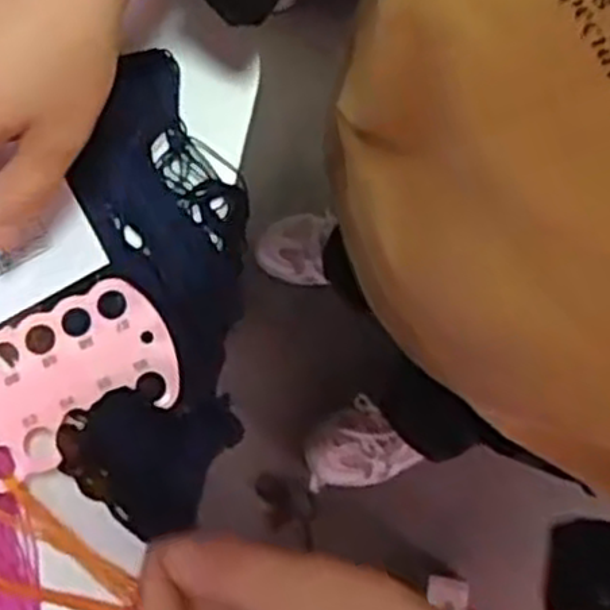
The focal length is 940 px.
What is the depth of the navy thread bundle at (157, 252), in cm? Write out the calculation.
Edges: (164, 50), (145, 542)
Physical span: about 20.1 cm
Span in pixels = sqrt((164 - 145)^2 + (542 - 50)^2) = 492 px
Depth = focal length * physical span / span in pixels = 940 * 20.1 / 492 = 38.4 cm
